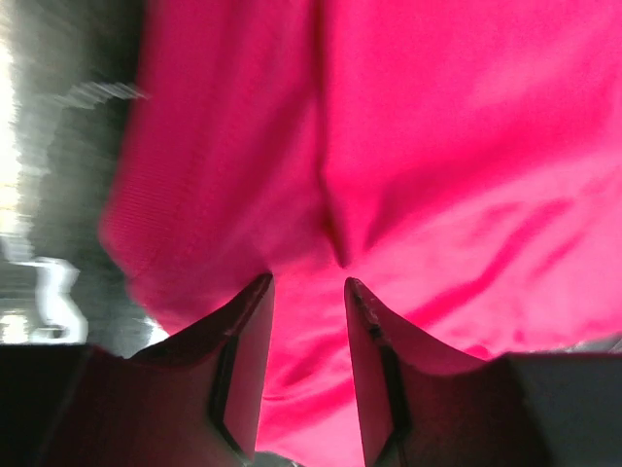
sideways offset of the hot pink soft cloth t-shirt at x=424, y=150 from fingertips - Right 0.04 m
the hot pink soft cloth t-shirt offset from the gripper tips along pointing direction - 0.03 m
